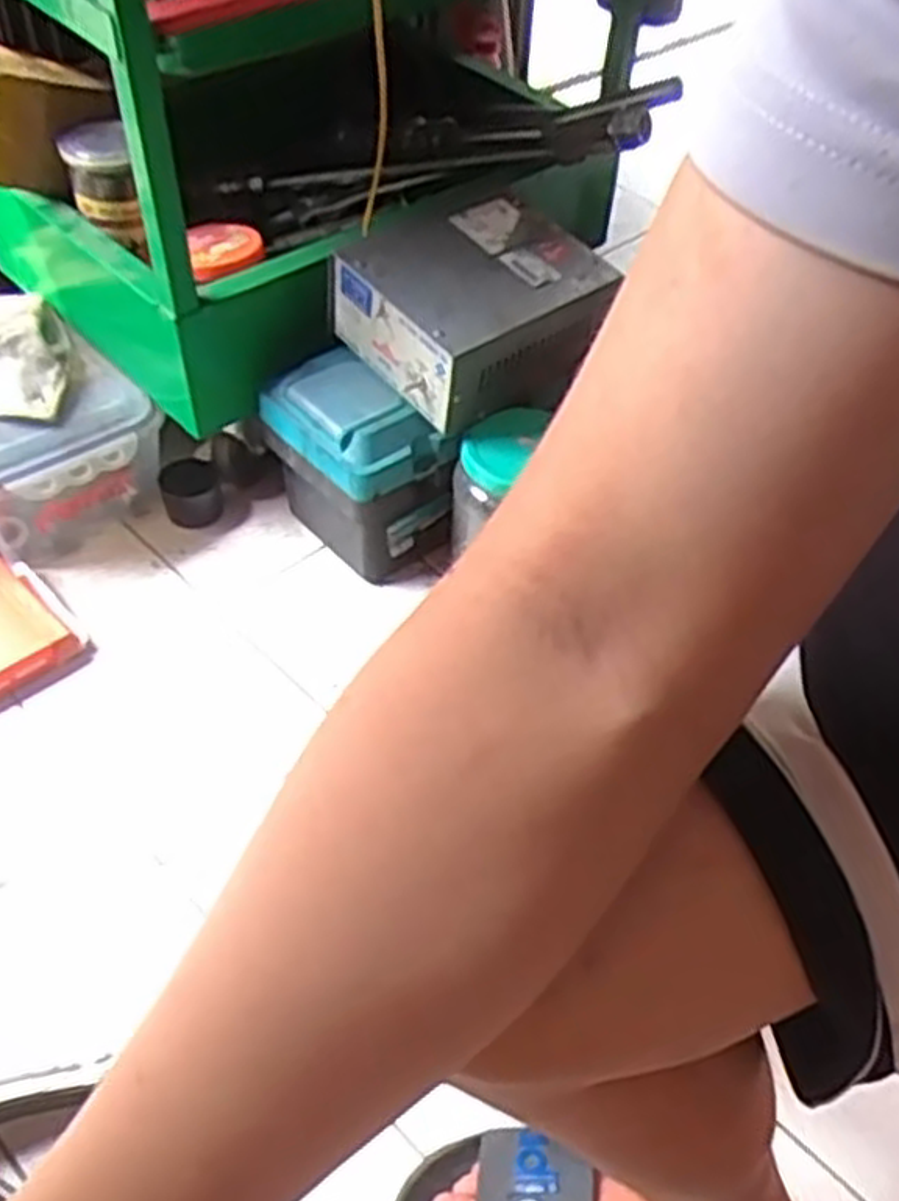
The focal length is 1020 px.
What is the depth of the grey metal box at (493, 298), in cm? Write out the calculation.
Opposite edges: (340, 247), (561, 399)
Real size: about 25.4 cm
Size in the image = sqrt((561 - 340)^2 + (399 - 247)^2) = 268 px
Depth = focal length * real size / size in the image = 1020 * 25.4 / 268 = 96.7 cm
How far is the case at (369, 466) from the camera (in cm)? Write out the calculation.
Opposite edges: (263, 392), (437, 544)
Real size: about 23.0 cm
Size in the image = sqrt((437 - 263)^2 + (544 - 392)^2) = 231 px
Depth = focal length * real size / size in the image = 1020 * 23.0 / 231 = 101.6 cm
